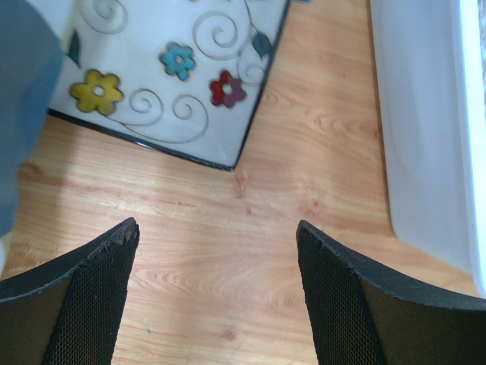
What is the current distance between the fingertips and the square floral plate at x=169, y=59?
241 mm
